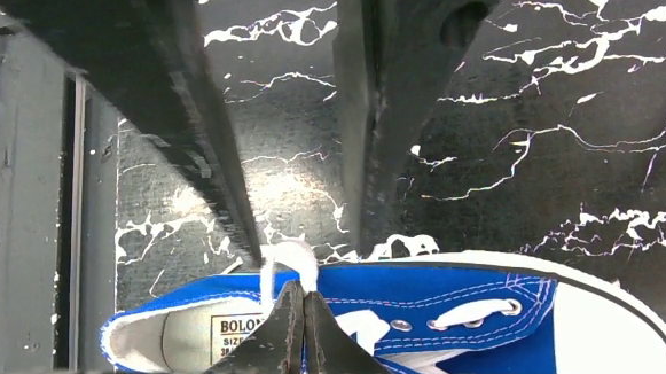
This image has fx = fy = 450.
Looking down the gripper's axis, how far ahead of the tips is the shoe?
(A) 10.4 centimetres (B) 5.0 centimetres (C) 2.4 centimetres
C
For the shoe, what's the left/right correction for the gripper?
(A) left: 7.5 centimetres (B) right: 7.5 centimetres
B
